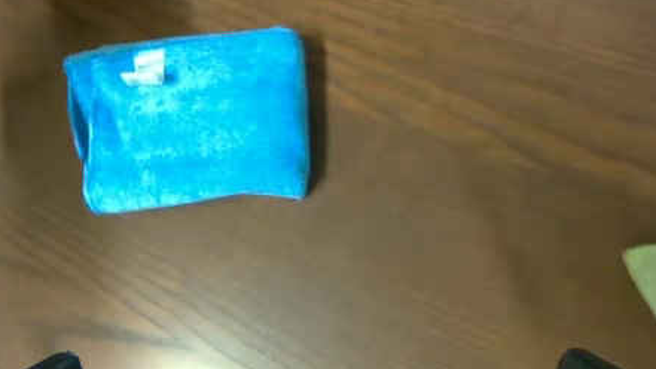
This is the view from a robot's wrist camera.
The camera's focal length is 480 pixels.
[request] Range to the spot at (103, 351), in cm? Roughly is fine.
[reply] 30
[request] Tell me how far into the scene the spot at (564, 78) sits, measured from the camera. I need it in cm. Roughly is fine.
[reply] 30
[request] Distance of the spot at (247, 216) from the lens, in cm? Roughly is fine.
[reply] 31
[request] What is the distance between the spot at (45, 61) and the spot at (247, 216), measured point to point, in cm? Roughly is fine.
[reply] 22
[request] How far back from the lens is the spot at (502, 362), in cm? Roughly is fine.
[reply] 26
